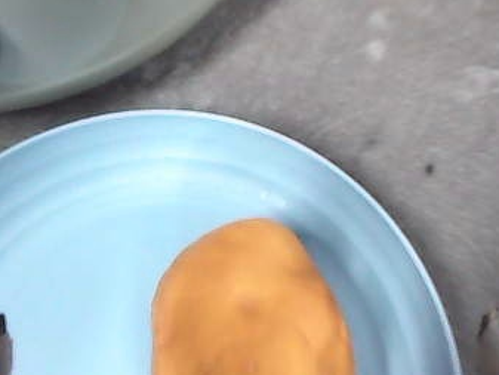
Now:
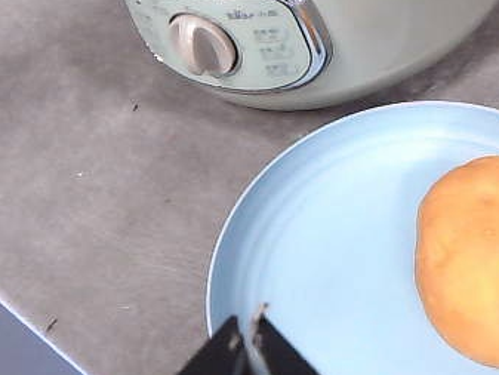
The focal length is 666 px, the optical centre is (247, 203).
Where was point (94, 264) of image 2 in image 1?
out of view
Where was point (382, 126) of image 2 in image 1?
[101, 144]
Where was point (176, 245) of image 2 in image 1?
out of view
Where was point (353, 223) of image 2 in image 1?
[66, 295]
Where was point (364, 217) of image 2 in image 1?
[83, 285]
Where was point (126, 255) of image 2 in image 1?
out of view
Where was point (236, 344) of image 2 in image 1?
on the gripper
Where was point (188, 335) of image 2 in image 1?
out of view
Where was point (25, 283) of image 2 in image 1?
out of view
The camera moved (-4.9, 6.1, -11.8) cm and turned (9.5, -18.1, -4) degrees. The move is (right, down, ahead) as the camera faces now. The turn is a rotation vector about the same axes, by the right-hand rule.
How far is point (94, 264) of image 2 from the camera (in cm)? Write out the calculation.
In image 1: out of view, so can't triangulate
Estimated depth ≈ 40.9 cm
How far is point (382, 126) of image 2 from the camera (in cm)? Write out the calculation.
In image 1: (101, 144)
Lens distortion: small
Without the rotation = (101, 144) rotated by (-9.5, 18.1, 4) degrees = (315, 253)
Disparity in y = 253 − 126 = 127 px
Pixels from centre = 253 − 203 = 50 px
Depth = (focal length × move down − pixels from centre × move ahead) / disparity = (666 × 6.1 − 50 × (-11.8)) / 127 = (4062.6 − (-590)) / 127 = 4652.6 / 127 = 36.6 cm
